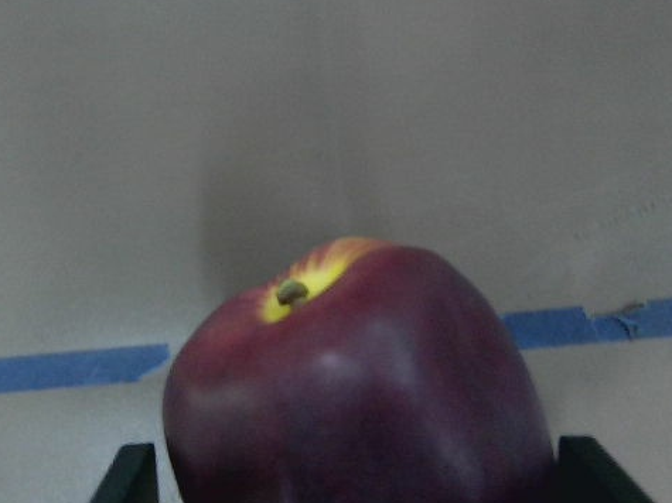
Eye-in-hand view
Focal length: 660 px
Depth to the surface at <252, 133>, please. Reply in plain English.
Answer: Close to 17 centimetres.
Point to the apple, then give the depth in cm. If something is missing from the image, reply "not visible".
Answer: <358, 401>, 12 centimetres
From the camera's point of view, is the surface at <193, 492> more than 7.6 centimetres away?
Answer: yep
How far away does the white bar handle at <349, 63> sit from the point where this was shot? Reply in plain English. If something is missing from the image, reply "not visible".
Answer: not visible
